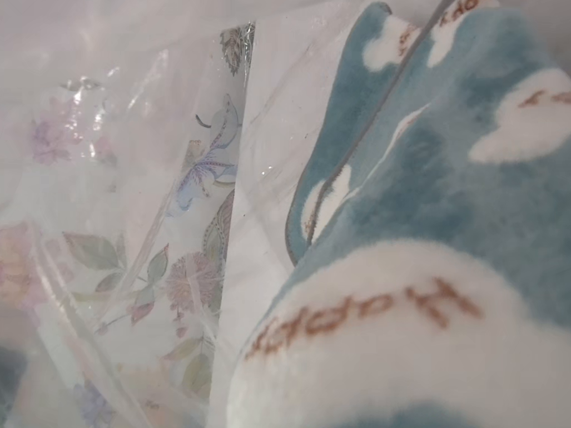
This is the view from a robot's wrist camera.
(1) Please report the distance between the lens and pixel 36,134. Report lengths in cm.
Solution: 46.7
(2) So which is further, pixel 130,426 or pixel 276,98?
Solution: pixel 130,426
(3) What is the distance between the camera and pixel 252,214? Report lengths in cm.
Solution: 49.2
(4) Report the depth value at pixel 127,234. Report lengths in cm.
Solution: 53.3
